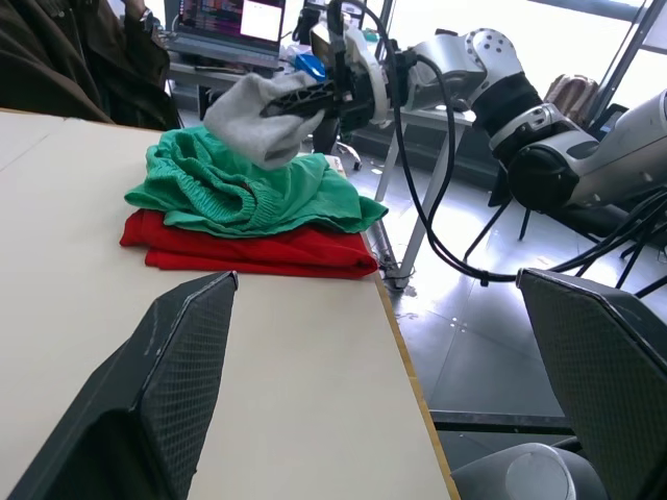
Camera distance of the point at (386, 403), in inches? 10.7
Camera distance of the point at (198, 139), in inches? 17.2
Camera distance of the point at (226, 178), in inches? 14.8
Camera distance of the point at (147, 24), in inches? 34.4
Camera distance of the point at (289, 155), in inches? 14.9
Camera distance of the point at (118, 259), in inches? 13.3
